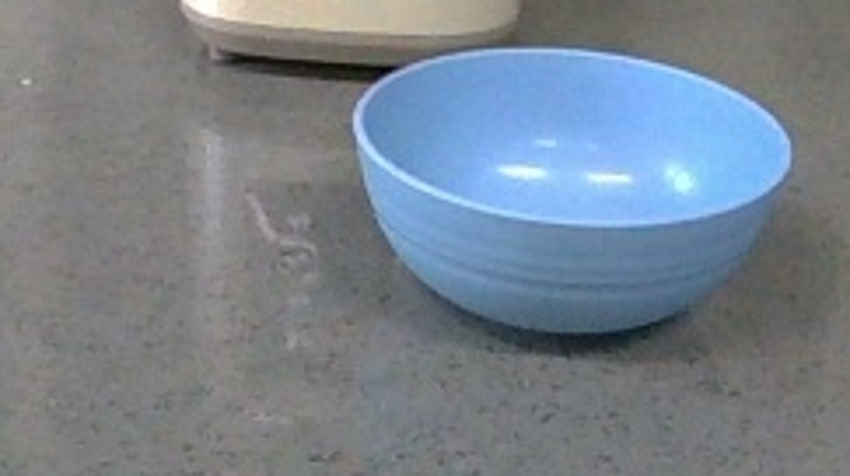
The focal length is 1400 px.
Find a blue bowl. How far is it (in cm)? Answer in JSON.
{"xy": [568, 190], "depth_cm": 49.2}
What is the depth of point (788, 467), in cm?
37.3
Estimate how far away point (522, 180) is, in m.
0.490
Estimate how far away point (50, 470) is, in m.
0.363
